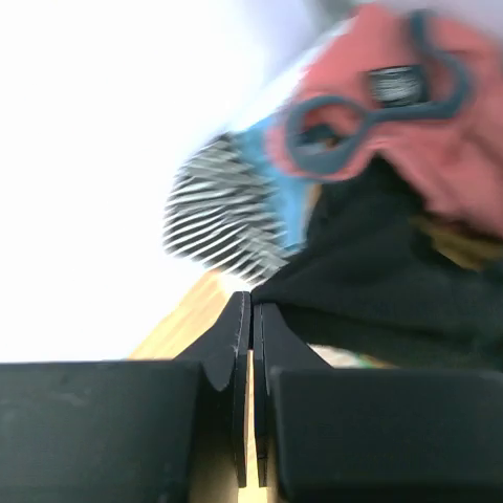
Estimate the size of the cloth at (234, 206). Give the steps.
Physical size ~ 10.5 cm
Opposite edges: (212, 267), (249, 167)
Size in pixels = sqrt((249 - 212)**2 + (267 - 167)**2) = 107 px
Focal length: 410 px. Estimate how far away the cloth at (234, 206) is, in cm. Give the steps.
Depth = focal length * physical size / size in pixels = 410 * 10.5 / 107 = 40.2 cm
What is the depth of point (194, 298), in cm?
53.3
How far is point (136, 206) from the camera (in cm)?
42.7
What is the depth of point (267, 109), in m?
0.403
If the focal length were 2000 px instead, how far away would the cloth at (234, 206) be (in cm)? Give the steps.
Depth = focal length * physical size / size in pixels = 2000 * 10.5 / 107 = 196.3 cm
